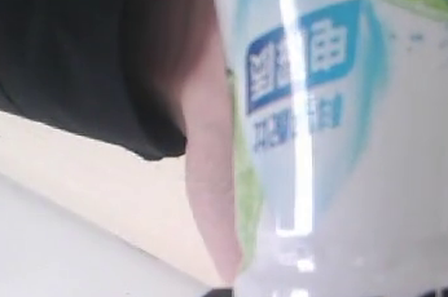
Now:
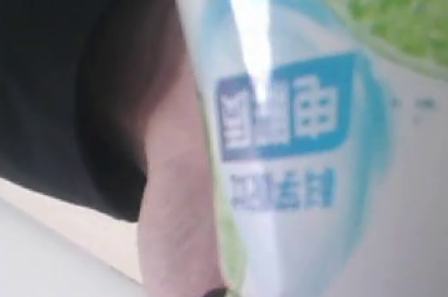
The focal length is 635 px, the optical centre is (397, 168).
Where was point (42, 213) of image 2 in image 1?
[53, 190]
